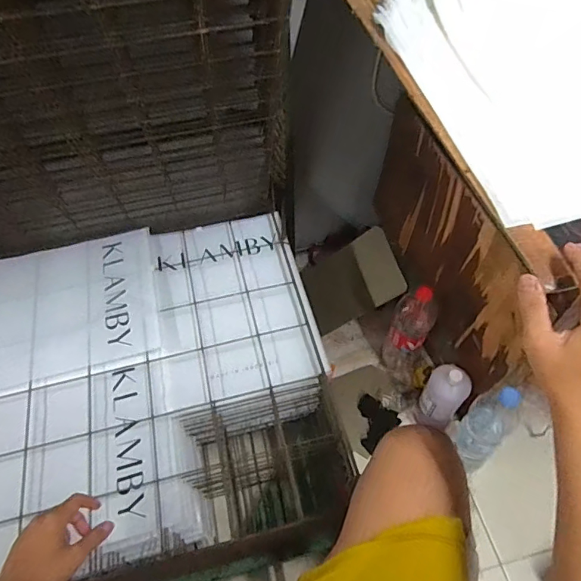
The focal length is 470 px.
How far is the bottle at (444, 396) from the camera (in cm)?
102.8
